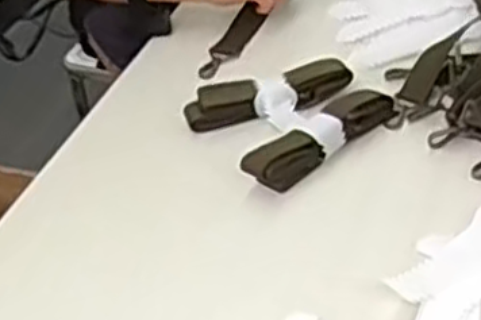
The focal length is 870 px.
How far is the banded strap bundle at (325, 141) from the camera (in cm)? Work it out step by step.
Edges: (255, 180), (389, 96)
True size ≈ 17.2 cm
Apparent size = √((389 − 255)² + (180 − 96)²) = 158 px
Distance from the camera = focal length × true size / apparent size = 870 × 17.2 / 158 = 94.7 cm
